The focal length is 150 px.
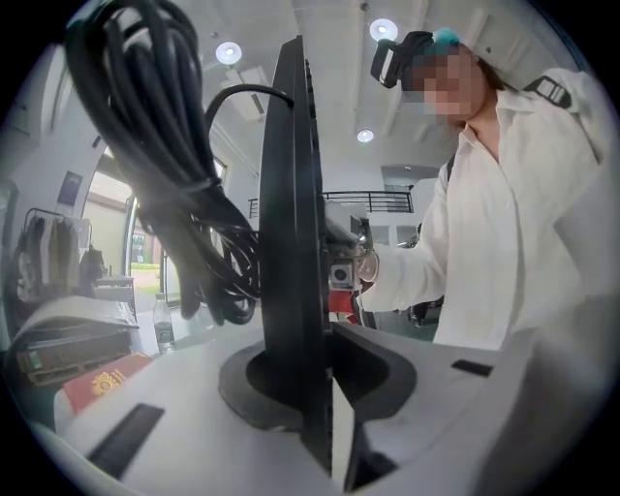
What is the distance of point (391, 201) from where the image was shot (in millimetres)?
5048

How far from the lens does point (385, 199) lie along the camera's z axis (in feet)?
16.635

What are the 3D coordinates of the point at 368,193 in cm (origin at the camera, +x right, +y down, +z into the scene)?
(207.7, -210.8, 500.2)

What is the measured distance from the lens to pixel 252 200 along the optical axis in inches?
214.23

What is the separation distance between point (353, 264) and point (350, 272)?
0.040ft

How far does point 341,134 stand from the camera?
15.942 feet

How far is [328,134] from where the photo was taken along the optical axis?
16.056ft

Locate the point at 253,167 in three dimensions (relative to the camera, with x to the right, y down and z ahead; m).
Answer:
(-2.215, -3.143, 4.868)

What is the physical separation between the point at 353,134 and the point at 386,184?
2.416 m

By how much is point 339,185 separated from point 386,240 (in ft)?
8.645

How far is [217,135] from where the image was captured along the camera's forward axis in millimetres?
3123

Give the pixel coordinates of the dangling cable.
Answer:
[185, 195]

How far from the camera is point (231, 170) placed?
14.012 ft

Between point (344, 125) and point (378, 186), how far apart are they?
2675 millimetres

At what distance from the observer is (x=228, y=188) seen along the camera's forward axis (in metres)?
4.202
